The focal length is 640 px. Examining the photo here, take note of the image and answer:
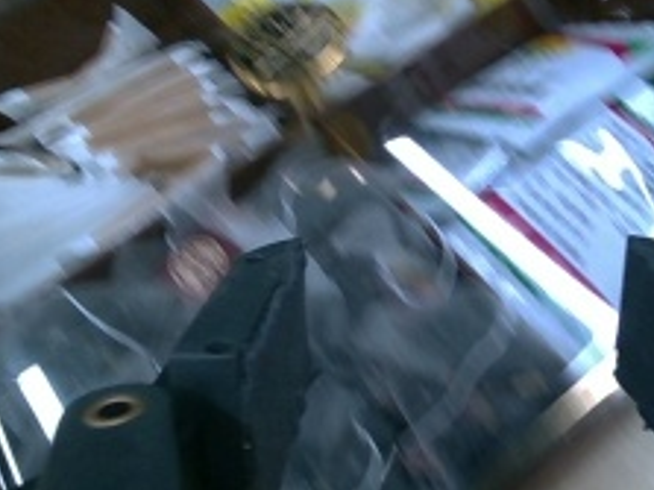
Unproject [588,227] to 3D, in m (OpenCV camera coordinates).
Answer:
(0.072, -0.005, 0.168)

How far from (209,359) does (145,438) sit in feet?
0.035

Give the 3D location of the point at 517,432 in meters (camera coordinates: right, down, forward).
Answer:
(0.043, 0.043, 0.141)

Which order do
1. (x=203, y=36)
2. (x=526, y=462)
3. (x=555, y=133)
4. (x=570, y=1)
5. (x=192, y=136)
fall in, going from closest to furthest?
(x=526, y=462), (x=555, y=133), (x=192, y=136), (x=570, y=1), (x=203, y=36)

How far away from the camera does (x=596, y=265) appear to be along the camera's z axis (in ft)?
0.536

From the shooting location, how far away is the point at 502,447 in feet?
0.459

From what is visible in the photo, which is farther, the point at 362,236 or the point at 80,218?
the point at 80,218

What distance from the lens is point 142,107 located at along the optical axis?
238 millimetres

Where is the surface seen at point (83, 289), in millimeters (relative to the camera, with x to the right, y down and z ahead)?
(-66, 12, 187)

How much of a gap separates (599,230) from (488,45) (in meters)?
0.096

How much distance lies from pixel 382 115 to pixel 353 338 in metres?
0.093

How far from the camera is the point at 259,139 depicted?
0.674ft

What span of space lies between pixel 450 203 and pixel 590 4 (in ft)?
0.384

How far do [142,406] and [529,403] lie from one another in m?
0.105

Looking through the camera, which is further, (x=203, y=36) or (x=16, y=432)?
(x=203, y=36)

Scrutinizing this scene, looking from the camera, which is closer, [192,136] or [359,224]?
[359,224]

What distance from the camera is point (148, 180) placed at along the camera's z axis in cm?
20.4

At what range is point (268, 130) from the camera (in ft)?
0.681

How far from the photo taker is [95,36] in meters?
0.278

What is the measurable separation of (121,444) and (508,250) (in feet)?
0.428

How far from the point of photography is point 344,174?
0.606ft

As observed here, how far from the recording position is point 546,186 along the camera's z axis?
17.6cm

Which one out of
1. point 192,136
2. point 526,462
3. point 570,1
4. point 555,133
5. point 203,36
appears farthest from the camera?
point 203,36
